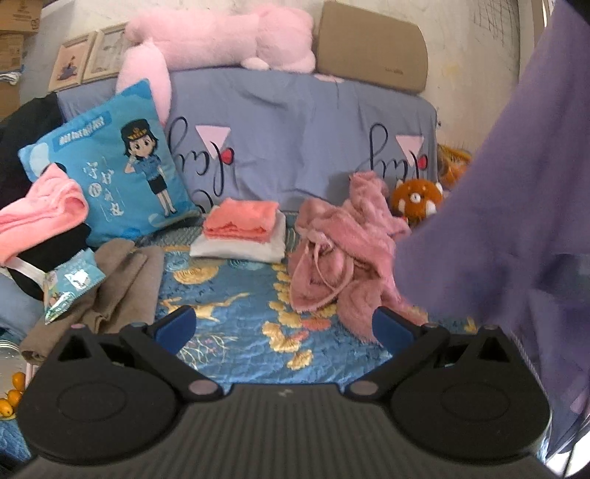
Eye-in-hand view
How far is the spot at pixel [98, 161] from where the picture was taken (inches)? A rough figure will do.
21 in

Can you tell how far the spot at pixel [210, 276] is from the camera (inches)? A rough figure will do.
22 in

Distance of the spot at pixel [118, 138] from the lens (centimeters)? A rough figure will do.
56 cm

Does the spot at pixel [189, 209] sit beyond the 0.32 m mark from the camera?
yep

